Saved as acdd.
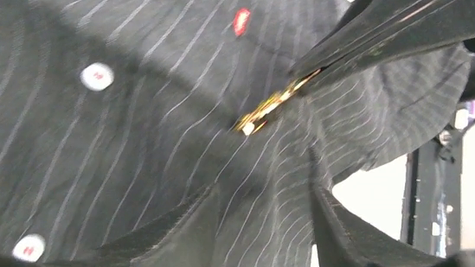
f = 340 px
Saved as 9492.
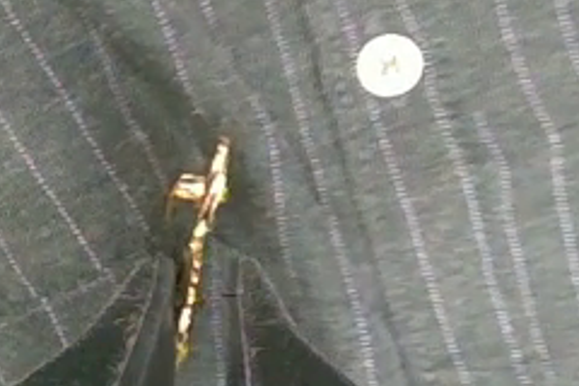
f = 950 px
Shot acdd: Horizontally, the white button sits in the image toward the left.
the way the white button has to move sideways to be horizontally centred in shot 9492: left.
